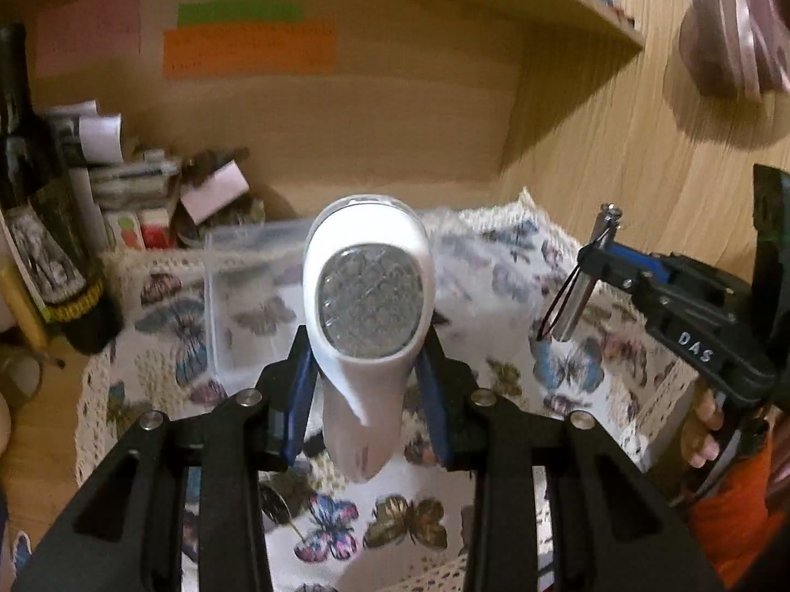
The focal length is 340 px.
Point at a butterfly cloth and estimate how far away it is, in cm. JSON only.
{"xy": [344, 524], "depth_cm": 15.9}
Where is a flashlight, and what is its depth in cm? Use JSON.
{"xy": [582, 279], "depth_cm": 18.1}
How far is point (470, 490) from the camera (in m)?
0.18
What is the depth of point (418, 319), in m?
0.10
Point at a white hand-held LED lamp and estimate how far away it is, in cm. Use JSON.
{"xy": [367, 279], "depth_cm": 9.6}
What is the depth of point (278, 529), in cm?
15.0
